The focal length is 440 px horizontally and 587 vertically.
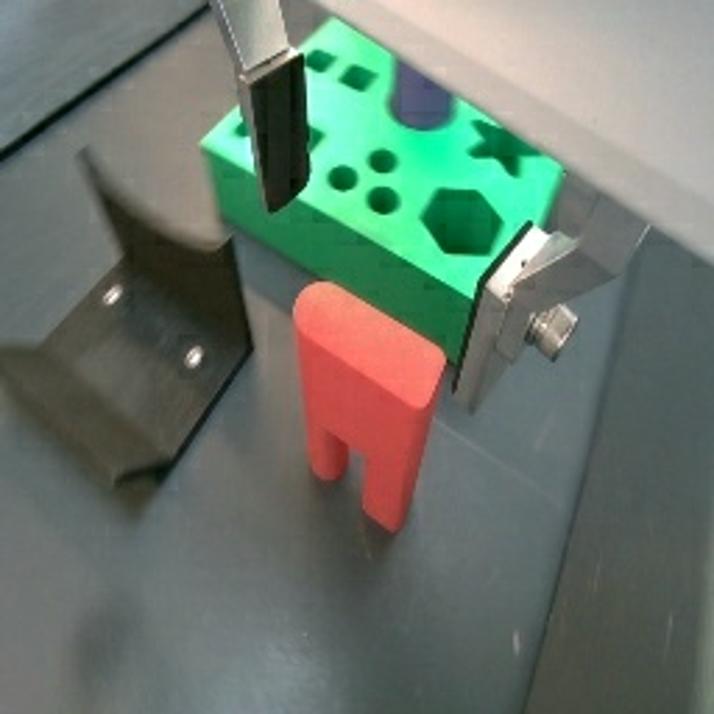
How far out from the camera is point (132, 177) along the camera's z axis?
0.373 m

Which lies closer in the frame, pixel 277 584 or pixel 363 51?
pixel 277 584

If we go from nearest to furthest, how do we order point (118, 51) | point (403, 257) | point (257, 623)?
point (257, 623), point (403, 257), point (118, 51)

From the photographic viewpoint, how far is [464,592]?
22.6cm

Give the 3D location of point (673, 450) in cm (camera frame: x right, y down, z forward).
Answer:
(16.4, 3.6, 21.8)

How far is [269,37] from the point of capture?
0.132m

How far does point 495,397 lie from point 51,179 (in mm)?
385

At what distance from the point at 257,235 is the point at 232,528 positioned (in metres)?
0.172

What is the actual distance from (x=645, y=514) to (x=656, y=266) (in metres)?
0.161

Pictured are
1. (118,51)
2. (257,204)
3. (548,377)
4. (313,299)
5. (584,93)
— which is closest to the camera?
(584,93)

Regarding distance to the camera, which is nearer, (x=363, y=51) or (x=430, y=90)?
(x=430, y=90)

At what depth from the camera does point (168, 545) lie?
235 mm

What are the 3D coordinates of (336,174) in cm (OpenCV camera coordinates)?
(-0.9, -9.6, 30.5)

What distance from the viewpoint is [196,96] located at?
43.1 centimetres

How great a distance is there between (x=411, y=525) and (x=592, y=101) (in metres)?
0.203

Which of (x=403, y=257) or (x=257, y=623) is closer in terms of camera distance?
(x=257, y=623)

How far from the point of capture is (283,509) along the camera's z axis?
0.244 metres

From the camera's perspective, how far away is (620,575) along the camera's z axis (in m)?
0.201

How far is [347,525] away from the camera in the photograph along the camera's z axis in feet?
0.790

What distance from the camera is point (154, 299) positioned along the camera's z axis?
30.2cm

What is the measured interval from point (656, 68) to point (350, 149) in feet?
0.886

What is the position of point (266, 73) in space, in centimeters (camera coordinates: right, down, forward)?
(-2.5, -6.6, 13.4)

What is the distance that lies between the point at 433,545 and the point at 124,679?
0.529 feet
